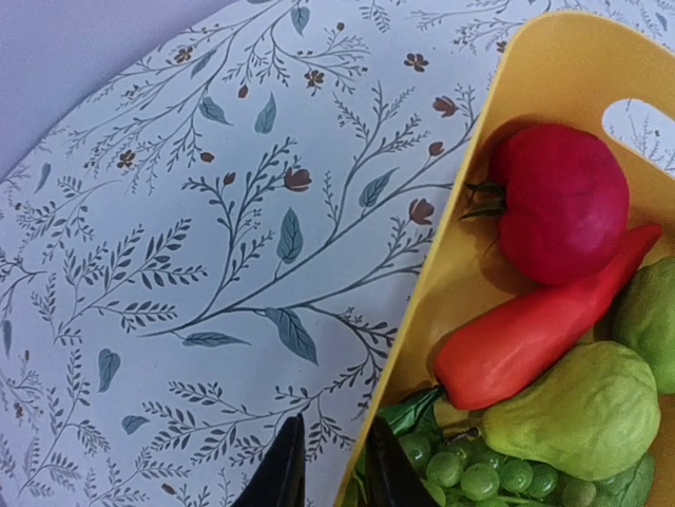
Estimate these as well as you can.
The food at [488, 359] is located 0.083 m from the end effector's fingertips.
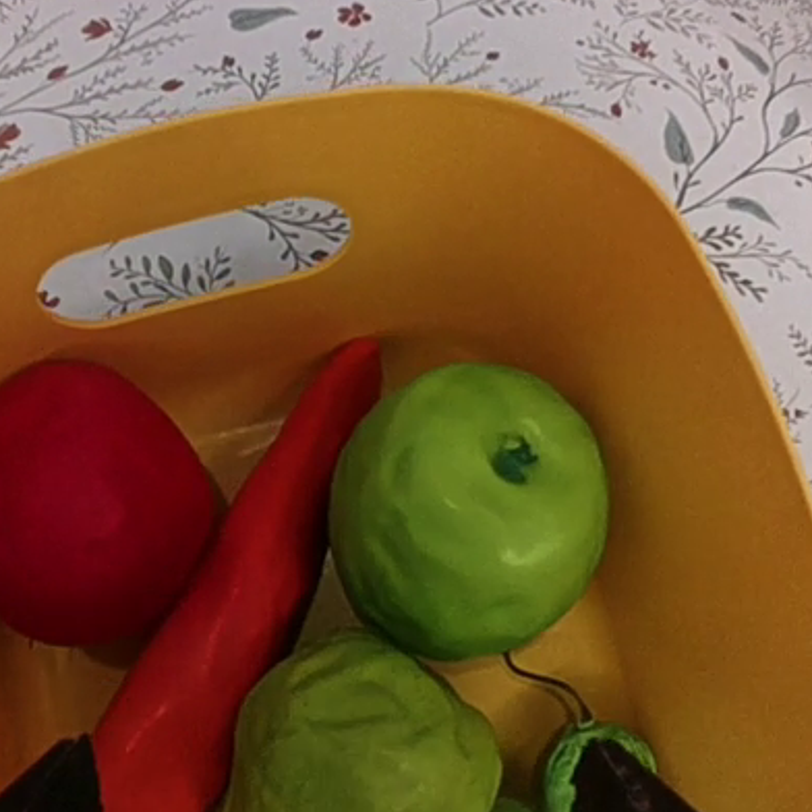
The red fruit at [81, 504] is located 0.091 m from the end effector's fingertips.
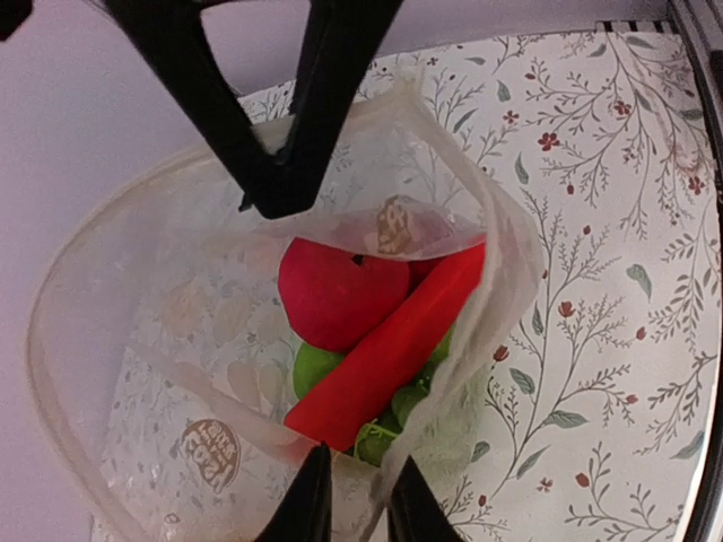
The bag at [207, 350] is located 0.372 m from the end effector's fingertips.
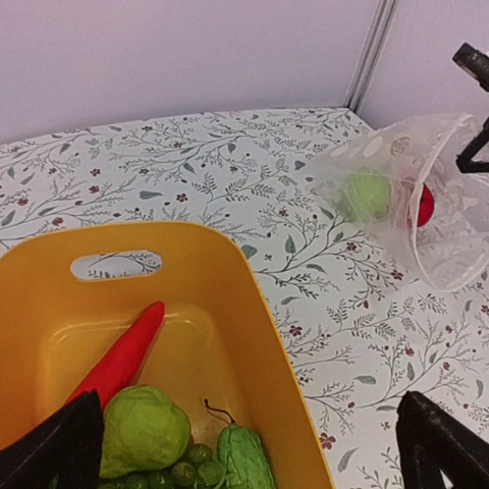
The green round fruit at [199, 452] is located 0.174 m from the end effector's fingertips.
